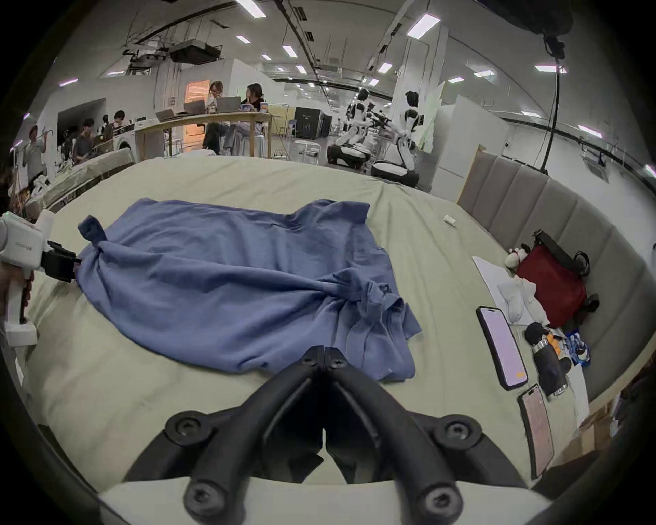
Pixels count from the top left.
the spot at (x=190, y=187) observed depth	46 centimetres
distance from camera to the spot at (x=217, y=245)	27 centimetres
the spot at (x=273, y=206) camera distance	42 centimetres
